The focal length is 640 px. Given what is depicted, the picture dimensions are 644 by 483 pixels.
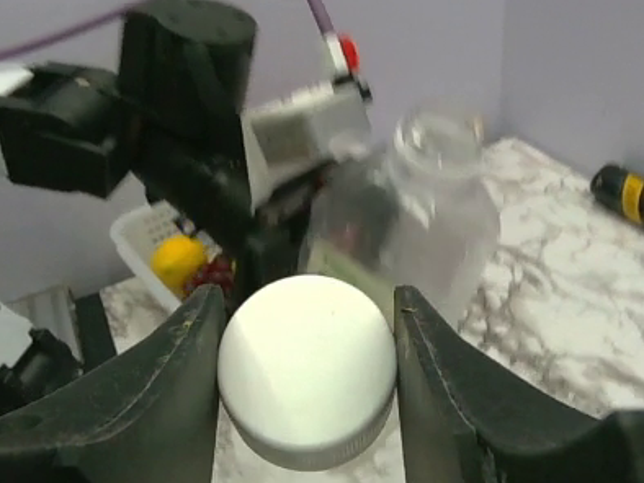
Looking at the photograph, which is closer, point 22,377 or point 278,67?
point 22,377

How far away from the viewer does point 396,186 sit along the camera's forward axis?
0.934 feet

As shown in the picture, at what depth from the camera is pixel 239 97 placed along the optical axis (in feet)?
1.178

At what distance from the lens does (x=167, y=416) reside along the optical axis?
89 mm

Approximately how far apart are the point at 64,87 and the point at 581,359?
563 millimetres

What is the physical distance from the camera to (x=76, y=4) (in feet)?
2.366

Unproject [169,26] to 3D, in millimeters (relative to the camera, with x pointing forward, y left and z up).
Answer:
(330, 79, 112)

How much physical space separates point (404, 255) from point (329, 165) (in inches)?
2.85

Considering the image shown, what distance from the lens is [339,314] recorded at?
0.140 metres

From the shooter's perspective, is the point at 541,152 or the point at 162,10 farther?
the point at 541,152

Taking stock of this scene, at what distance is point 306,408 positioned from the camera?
0.130 m

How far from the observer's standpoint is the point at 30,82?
0.399m

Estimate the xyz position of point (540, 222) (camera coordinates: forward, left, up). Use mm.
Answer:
(876, -301, 26)

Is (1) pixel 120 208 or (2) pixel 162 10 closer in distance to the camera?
(2) pixel 162 10

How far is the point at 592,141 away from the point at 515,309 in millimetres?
328

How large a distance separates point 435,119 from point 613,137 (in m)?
0.710

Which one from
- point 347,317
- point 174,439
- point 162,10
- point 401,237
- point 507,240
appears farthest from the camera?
point 507,240

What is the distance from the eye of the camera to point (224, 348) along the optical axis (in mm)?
124

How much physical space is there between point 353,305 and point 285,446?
0.033 metres

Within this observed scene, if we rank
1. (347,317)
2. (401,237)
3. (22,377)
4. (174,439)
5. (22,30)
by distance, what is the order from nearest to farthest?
(174,439), (347,317), (401,237), (22,377), (22,30)

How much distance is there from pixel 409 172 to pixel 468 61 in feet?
2.628

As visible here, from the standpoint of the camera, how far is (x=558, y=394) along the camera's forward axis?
2.119 feet

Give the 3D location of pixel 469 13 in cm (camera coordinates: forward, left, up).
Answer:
(96.5, -22.8, 35.0)
